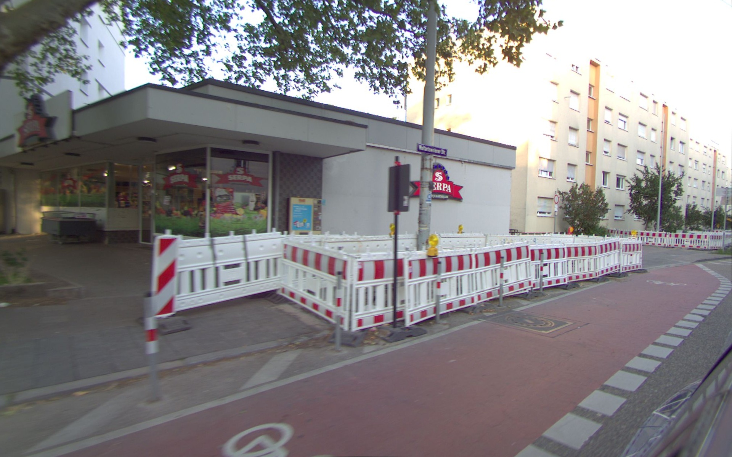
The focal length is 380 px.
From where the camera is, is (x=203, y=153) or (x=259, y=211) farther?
(x=203, y=153)

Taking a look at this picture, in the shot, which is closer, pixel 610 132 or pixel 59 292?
pixel 59 292

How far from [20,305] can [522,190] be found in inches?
1046

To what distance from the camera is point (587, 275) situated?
1035 cm

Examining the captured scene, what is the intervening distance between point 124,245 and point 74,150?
9.57 feet

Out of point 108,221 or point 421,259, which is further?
point 108,221

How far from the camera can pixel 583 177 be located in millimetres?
30686

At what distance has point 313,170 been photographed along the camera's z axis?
10.3 m

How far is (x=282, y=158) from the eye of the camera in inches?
387

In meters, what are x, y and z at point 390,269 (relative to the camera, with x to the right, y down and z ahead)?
(0.41, 0.62, 5.35)

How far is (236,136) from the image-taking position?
323 inches

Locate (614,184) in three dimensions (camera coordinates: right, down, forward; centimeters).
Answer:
(2286, -341, 3417)

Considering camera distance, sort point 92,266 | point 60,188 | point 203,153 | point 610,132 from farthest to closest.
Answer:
point 610,132 → point 60,188 → point 203,153 → point 92,266

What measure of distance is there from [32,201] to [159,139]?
1186 cm

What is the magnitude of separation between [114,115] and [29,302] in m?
3.44

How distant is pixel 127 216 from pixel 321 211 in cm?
706

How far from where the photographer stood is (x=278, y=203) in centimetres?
965

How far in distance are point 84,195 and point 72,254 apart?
195 inches

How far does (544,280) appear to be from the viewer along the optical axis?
875 centimetres

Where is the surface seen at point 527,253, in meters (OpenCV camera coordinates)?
(3.55, 0.61, 8.07)

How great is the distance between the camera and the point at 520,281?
779 cm

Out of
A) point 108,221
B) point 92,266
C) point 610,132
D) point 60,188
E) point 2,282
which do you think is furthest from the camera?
point 610,132

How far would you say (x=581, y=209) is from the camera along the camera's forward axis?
26.4m
